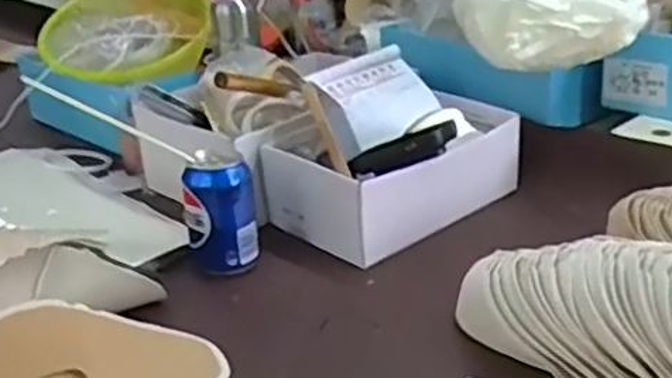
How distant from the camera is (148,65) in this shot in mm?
1135

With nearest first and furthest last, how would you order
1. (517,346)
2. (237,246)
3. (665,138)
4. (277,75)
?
(517,346) < (237,246) < (665,138) < (277,75)

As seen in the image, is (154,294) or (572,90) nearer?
(154,294)

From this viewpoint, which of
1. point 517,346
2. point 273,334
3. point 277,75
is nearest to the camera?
point 517,346

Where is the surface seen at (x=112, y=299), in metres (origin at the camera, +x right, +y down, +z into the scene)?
(-0.193, 0.097, 0.720)

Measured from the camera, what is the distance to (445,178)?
0.816 m

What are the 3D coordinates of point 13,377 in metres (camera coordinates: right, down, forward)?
(-0.249, 0.147, 0.649)

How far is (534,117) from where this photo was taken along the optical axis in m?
0.971

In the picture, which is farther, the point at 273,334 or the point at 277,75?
the point at 277,75

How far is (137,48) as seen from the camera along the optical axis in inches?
45.54

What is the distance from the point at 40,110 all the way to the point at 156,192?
35.0 centimetres

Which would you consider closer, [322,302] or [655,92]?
[322,302]

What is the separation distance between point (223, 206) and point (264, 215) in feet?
0.393

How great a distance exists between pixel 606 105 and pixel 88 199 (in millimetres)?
610

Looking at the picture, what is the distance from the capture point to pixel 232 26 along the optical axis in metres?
1.080

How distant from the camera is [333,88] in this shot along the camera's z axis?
0.922m

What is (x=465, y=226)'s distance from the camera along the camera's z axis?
0.857 meters

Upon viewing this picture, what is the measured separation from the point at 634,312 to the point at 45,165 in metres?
0.802

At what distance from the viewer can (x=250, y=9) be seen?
107.9cm

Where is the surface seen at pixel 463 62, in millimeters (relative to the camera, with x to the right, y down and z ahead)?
(162, -160, 1013)

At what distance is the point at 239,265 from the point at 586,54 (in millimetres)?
415

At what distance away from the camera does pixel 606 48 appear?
818 millimetres

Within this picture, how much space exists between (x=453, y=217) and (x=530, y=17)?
0.735 ft
